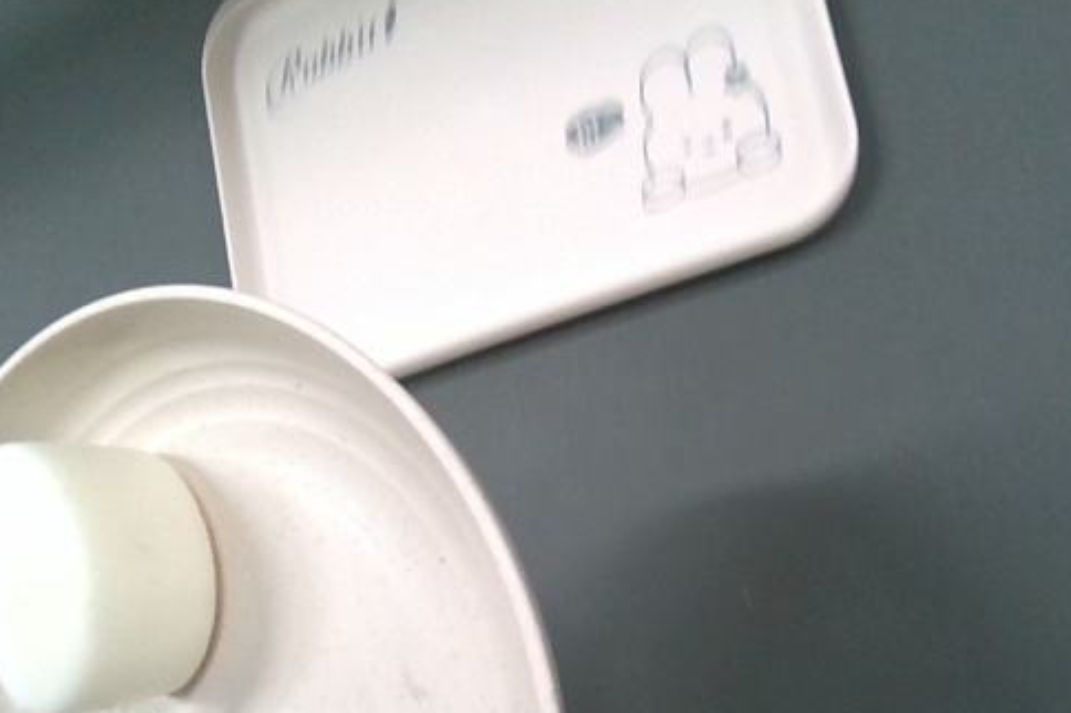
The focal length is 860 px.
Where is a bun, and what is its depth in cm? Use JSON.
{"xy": [85, 579], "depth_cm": 17.3}
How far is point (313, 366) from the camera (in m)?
0.18
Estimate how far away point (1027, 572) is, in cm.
29.6
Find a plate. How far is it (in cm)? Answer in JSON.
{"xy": [222, 660], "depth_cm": 20.2}
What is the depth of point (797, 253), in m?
0.33
